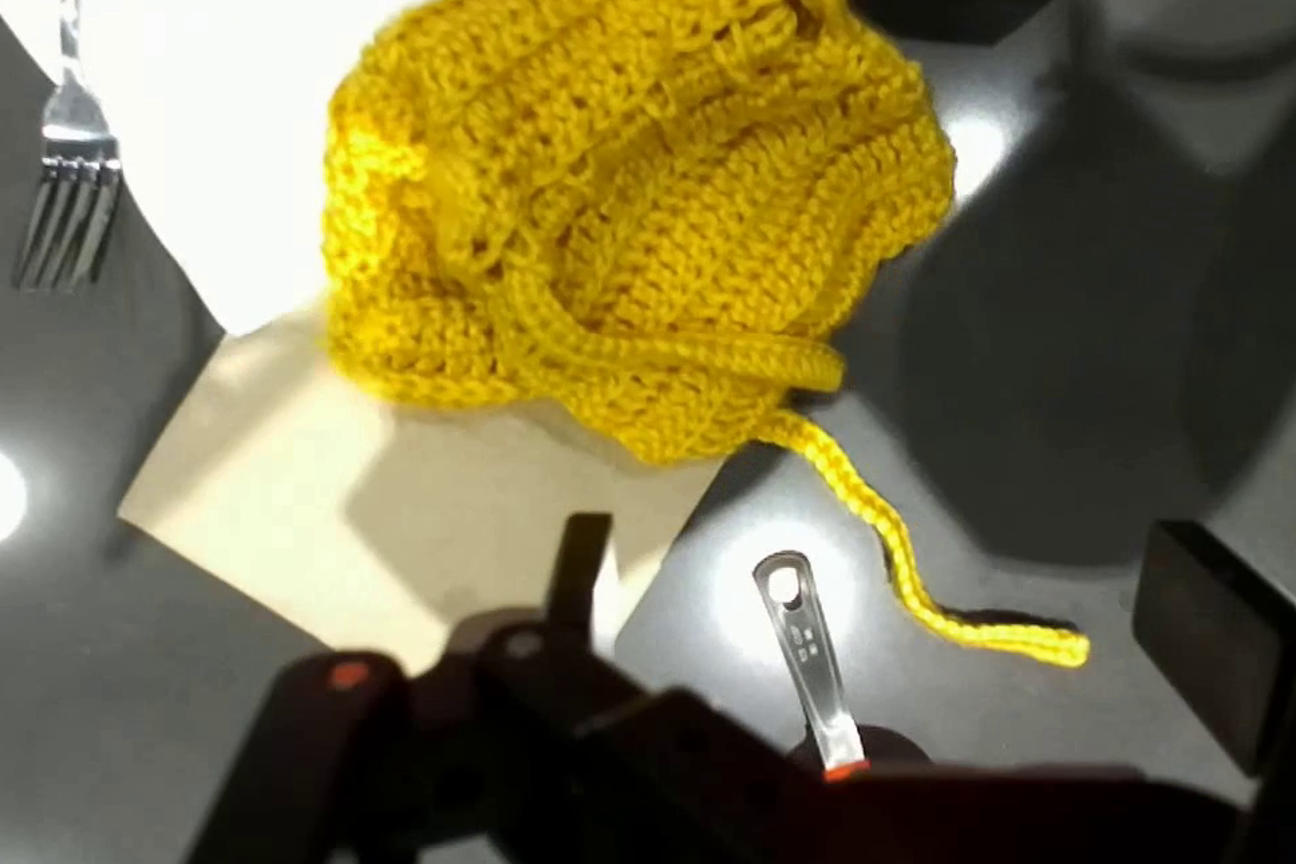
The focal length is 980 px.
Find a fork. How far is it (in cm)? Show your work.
Pixel: (72, 214)
Endpoints: (42, 127), (116, 139)
Span in pixels = √((116 - 42)² + (139 - 127)²) = 75 px
Real span ≈ 2.6 cm
Distance = focal length · real span / span in pixels = 980 · 2.6 / 75 = 34.0 cm
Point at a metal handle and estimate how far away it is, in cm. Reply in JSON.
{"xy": [781, 573], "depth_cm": 33.5}
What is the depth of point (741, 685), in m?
0.339
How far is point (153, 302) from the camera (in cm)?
33.6
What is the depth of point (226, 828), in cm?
8.5
